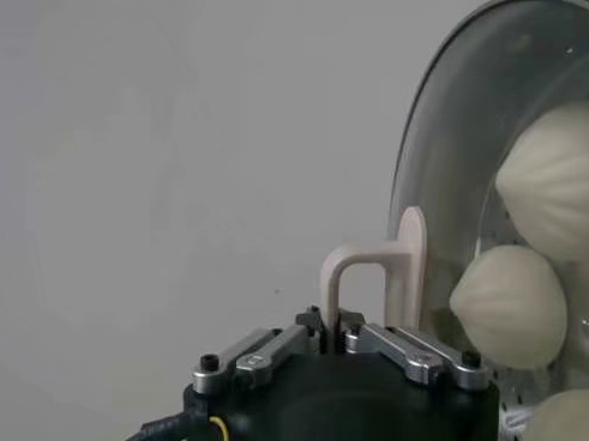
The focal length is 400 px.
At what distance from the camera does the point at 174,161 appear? I'd estimate 49.7 cm.
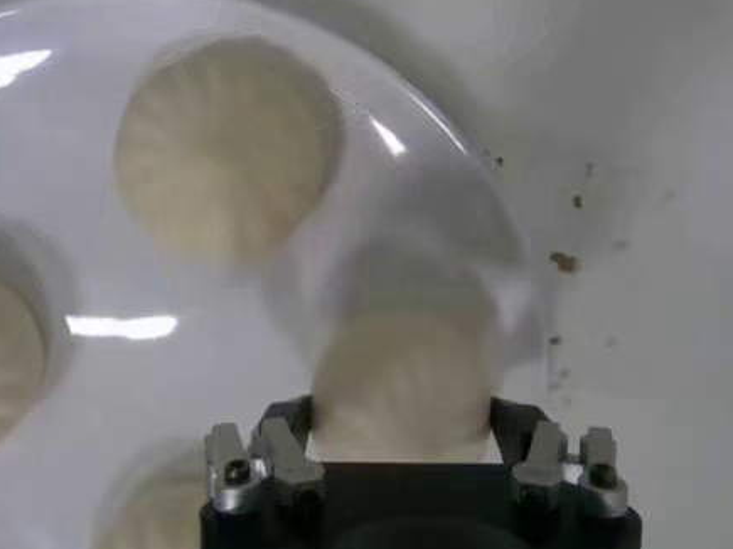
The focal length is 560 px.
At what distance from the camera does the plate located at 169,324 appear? I'd estimate 24.6 cm.
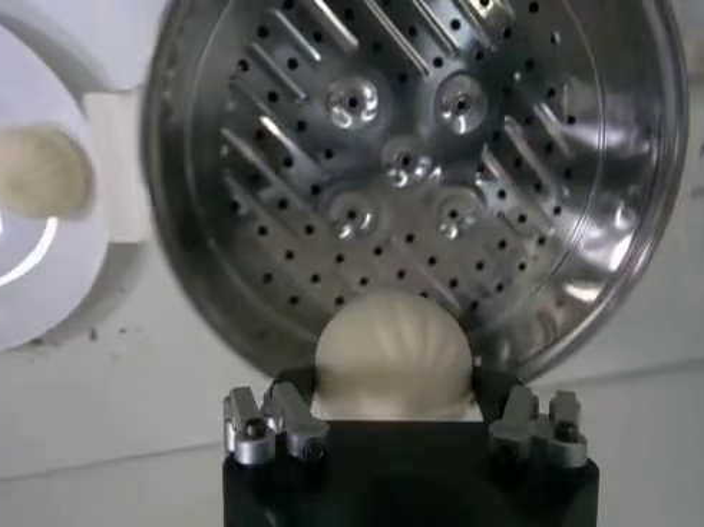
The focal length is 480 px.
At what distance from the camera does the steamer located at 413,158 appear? I'd estimate 32.4 cm.
